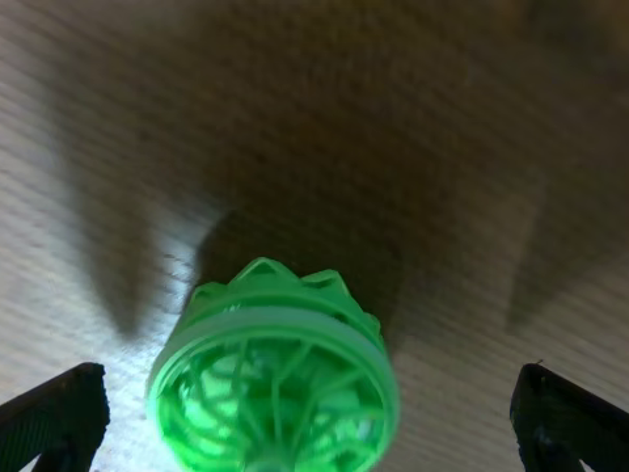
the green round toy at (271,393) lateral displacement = Left: 0.2 inches
